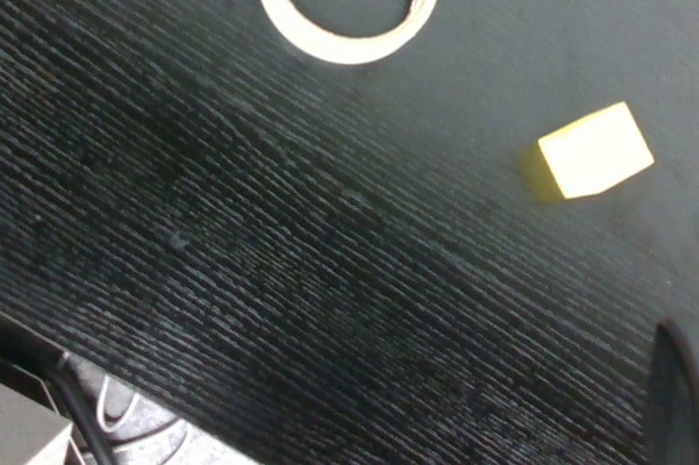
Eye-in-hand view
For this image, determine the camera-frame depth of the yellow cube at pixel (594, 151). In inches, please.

16.5

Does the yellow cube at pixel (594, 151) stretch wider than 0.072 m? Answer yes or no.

No

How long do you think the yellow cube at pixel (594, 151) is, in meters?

0.066

